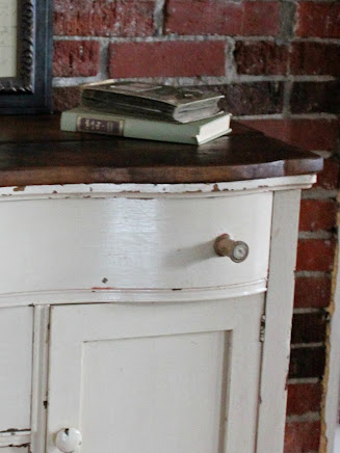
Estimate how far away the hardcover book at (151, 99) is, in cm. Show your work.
Edge pixels: (80, 90), (220, 110)
Actual size ≈ 20.5 cm
Apparent size = √((220 − 80)² + (110 − 90)²) = 141 px
Focal length ≈ 1820 px
Depth = focal length × actual size ÷ apparent size = 1820 × 20.5 ÷ 141 = 264.6 cm
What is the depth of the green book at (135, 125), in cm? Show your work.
Edge pixels: (60, 123), (230, 129)
Actual size ≈ 24.7 cm
Apparent size = √((230 − 60)² + (129 − 123)²) = 170 px
Depth = focal length × actual size ÷ apparent size = 1820 × 24.7 ÷ 170 = 264.4 cm
